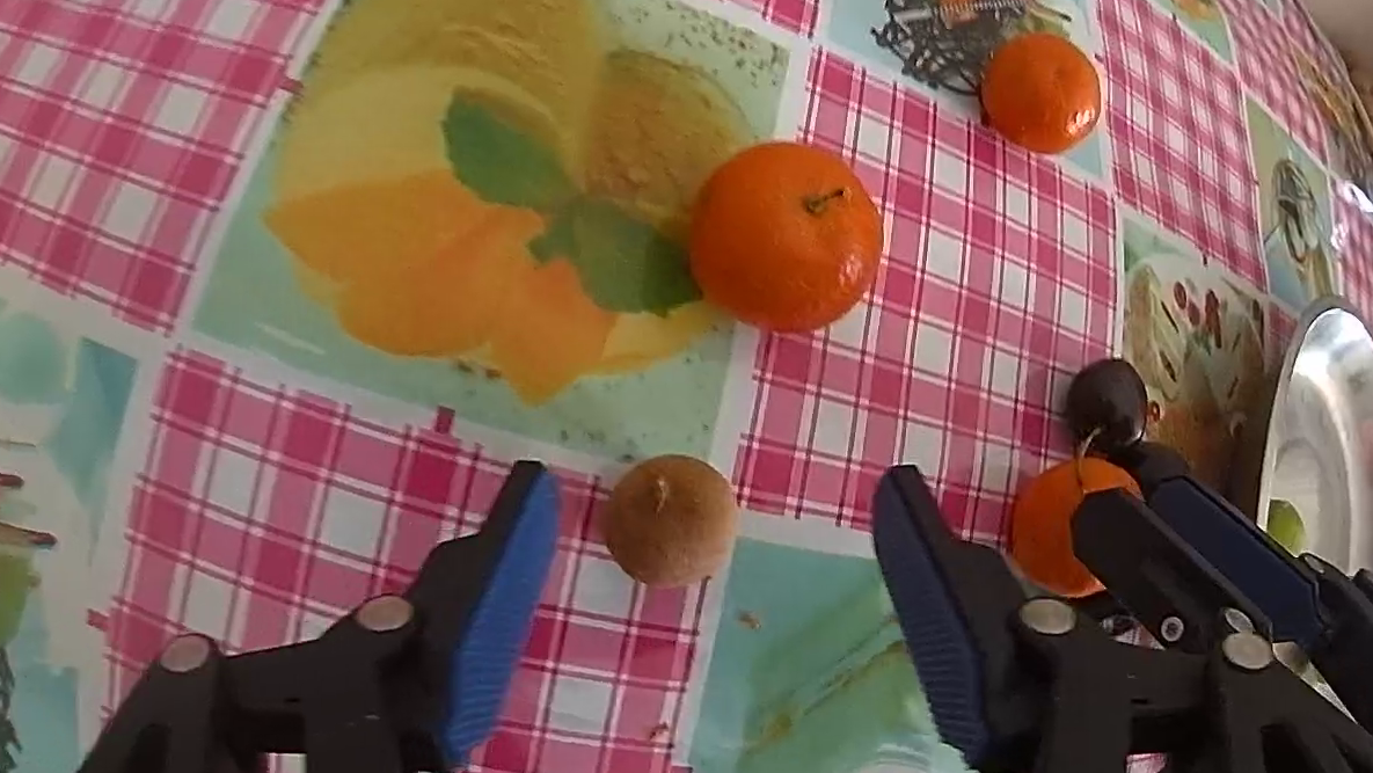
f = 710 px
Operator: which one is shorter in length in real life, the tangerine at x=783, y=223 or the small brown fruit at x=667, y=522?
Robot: the small brown fruit
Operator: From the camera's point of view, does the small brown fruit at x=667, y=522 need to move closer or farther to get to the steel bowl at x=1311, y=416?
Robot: farther
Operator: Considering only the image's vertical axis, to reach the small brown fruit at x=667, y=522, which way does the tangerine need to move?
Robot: down
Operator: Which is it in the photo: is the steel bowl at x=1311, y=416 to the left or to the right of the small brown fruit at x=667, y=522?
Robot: right
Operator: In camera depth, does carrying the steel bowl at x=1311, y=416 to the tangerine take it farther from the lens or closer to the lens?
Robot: closer
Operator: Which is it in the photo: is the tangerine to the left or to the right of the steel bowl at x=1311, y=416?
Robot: left
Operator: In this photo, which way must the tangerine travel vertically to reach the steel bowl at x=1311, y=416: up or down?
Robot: down
